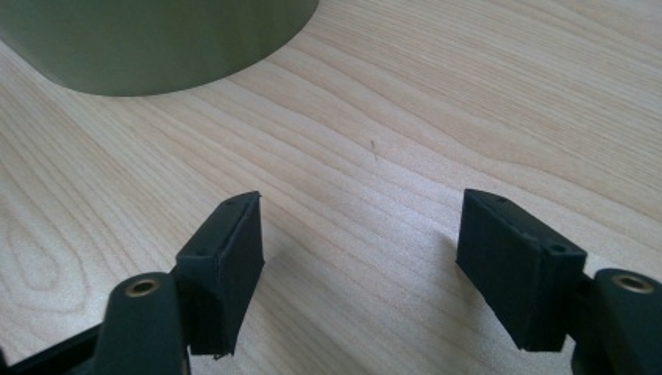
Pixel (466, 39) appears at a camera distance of 15.9 centimetres.
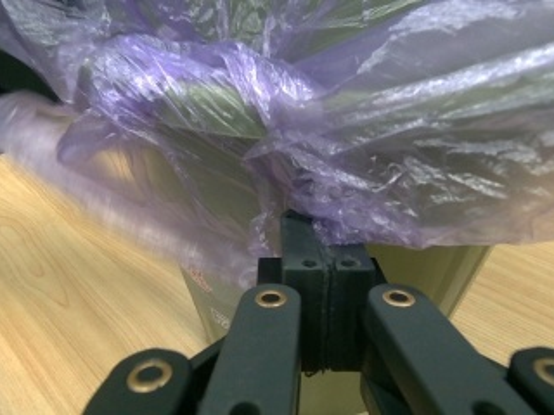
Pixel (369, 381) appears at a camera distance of 7.6 centimetres.
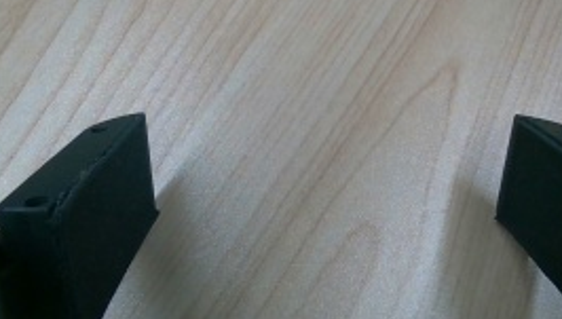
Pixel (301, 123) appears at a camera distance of 11.1 centimetres.
